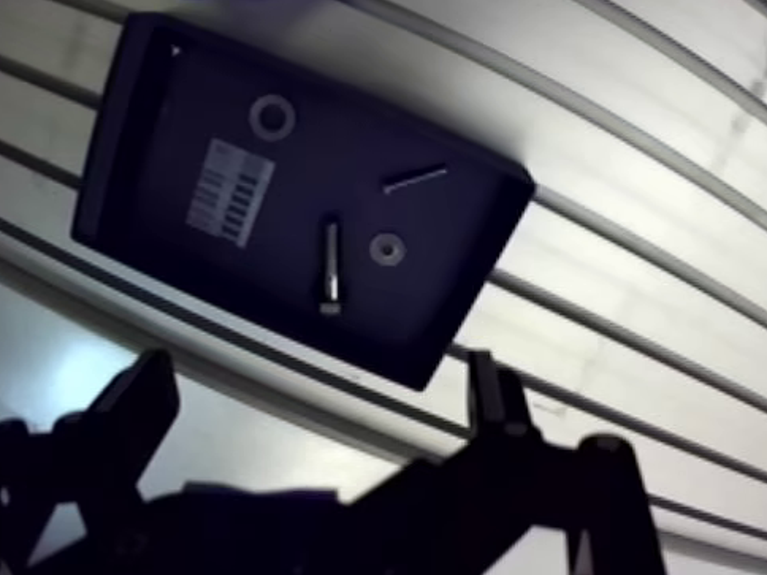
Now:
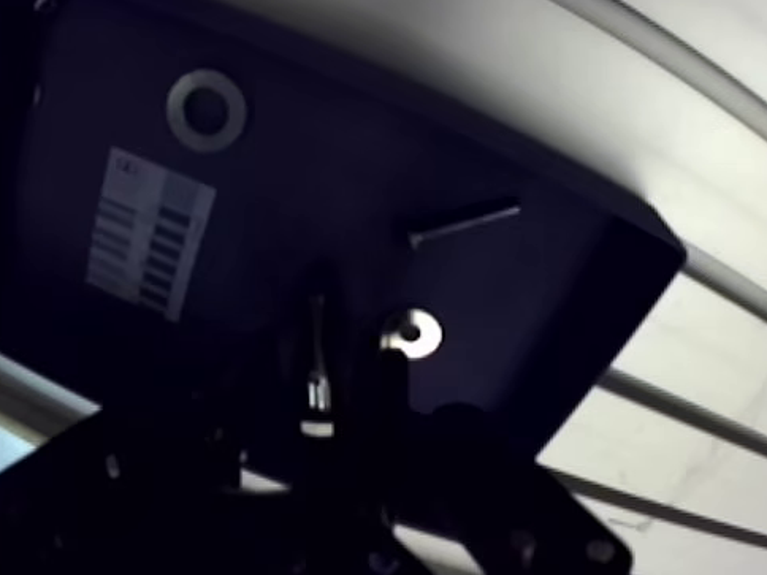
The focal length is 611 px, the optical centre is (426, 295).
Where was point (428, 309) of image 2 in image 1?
[398, 234]
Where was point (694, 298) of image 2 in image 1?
[566, 229]
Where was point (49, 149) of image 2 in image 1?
[171, 138]
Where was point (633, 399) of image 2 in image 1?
[538, 304]
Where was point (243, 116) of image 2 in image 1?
[293, 121]
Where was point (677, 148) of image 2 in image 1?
[541, 134]
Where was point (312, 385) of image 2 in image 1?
[328, 281]
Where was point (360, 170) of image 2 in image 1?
[358, 151]
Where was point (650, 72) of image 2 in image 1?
[520, 91]
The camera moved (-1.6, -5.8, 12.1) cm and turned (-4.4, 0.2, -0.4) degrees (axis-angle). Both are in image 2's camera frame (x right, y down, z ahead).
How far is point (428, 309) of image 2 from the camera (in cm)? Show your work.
In image 1: (398, 234)
Lens distortion: small
With the camera's turn undone = (398, 234) rotated by (4.4, -0.2, 0.4) degrees = (396, 186)
Parallax in y = 186 - 309 = -123 px
Pixels from centre = 186 - 295 = -109 px
Depth = (focal length * move down - pixels from centre * move ahead) / parallax = (611 * (-5.8) - (-109) * 12.1) / (-123) = (-3543.8 - (-1318.9)) / (-123) = -2224.9 / (-123) = 18.1 cm
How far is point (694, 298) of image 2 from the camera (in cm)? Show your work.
In image 1: (566, 229)
Lens distortion: too large to triangulate
Estimated depth ~ 18.4 cm
